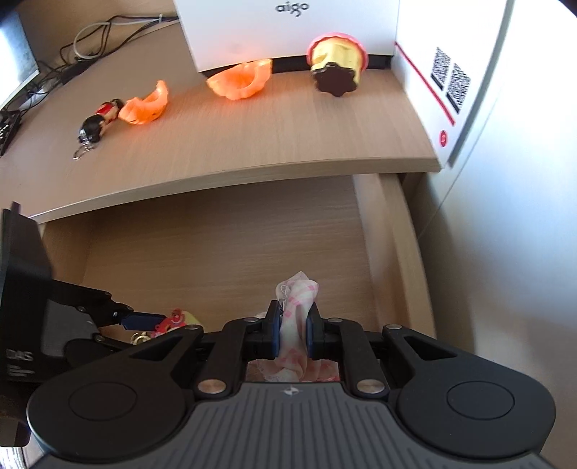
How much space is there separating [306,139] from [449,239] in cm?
13.7

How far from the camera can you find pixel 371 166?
19.0 centimetres

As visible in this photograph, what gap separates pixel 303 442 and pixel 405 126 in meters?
0.22

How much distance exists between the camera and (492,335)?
0.14 metres

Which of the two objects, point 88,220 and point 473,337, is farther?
point 88,220

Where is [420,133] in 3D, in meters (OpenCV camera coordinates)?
(0.102, -0.093, 0.192)

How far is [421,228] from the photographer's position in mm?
241

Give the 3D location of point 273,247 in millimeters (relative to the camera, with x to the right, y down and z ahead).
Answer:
(-21, -1, 284)

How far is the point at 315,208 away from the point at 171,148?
164mm

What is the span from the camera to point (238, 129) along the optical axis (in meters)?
0.21

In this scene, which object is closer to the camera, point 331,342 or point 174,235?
point 331,342

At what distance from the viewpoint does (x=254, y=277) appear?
10.74 inches

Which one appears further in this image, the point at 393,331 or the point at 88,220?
the point at 88,220

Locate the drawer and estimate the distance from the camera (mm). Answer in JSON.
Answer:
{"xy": [223, 253], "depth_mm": 288}

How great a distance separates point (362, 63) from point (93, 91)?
43.8cm

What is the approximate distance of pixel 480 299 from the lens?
6.14 inches

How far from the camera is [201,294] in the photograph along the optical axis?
10.68 inches

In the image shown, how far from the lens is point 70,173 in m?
0.22
